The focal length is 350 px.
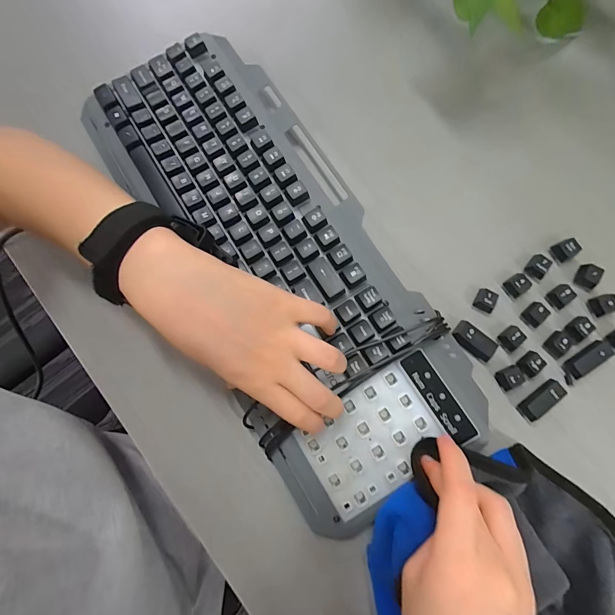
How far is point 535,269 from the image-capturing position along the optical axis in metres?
0.290

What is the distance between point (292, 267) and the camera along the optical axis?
0.907 feet

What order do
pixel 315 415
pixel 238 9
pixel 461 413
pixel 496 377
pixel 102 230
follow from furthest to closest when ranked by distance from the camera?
pixel 238 9
pixel 496 377
pixel 461 413
pixel 315 415
pixel 102 230

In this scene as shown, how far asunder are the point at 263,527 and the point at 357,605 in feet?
0.290

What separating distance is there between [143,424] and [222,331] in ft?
0.493

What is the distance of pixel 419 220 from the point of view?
42.4 centimetres

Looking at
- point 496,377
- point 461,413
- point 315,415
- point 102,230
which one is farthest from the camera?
point 496,377

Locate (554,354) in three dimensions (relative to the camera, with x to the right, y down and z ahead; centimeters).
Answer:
(20.1, 3.8, 28.1)

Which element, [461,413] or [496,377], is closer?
[461,413]

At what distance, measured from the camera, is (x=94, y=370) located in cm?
29.1

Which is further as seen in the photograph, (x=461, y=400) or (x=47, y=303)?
(x=47, y=303)

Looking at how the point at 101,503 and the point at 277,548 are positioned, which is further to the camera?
the point at 277,548

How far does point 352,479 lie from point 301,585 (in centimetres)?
8.9

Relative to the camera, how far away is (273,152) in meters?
0.292

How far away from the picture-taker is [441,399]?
0.256m

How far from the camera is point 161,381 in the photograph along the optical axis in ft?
0.944

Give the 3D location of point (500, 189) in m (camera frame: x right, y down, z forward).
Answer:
(0.212, -0.129, 0.380)

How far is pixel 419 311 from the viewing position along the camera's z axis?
27.2cm

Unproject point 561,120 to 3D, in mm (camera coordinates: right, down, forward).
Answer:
(250, -184, 340)

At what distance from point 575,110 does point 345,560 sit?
45.5 cm

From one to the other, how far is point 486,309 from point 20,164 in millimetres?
349

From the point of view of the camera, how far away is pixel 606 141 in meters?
0.346

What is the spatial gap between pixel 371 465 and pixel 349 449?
19 millimetres
